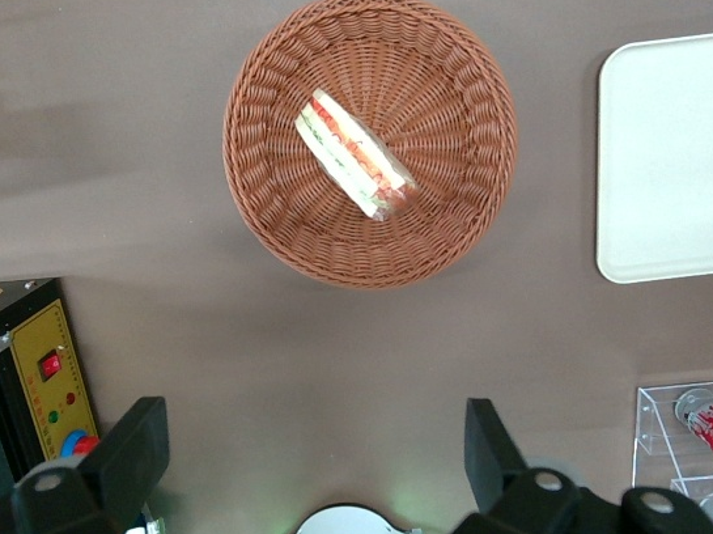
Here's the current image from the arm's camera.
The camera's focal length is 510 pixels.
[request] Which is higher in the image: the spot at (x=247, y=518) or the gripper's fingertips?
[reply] the gripper's fingertips
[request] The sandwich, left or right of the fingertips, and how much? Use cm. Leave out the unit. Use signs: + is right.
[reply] +0.9
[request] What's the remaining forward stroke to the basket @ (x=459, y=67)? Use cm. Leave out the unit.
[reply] 37.3
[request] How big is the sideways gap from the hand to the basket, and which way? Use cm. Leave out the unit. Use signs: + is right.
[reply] +11.6
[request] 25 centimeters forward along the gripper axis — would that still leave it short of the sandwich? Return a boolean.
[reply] true
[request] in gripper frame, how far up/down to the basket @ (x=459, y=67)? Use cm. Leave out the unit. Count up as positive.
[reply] +16.8
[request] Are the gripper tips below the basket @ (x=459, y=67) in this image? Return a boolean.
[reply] true
